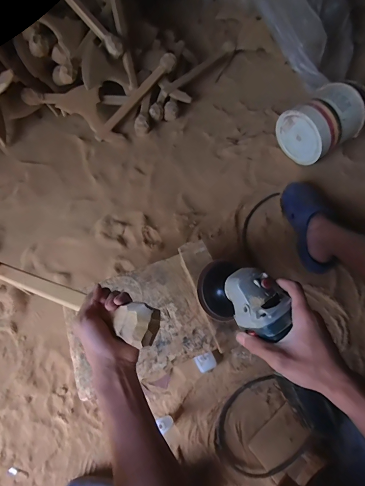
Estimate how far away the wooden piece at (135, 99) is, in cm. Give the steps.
Opposite edges: (174, 55), (101, 139)
Physical span ≈ 37.8 cm
Span in the image = √((174 − 101)² + (139 − 55)²) = 111 px
Focal length ≈ 300 px
Distance from the camera = focal length × physical span ÷ span in the image = 300 × 37.8 ÷ 111 = 102.2 cm
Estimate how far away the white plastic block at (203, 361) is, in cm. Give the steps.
Opposite edges: (196, 366), (214, 357)
Physical span ≈ 4.8 cm
Span in the image = √((214 − 196)² + (366 − 357)²) = 20 px
Distance from the camera = focal length × physical span ÷ span in the image = 300 × 4.8 ÷ 20 = 72.0 cm
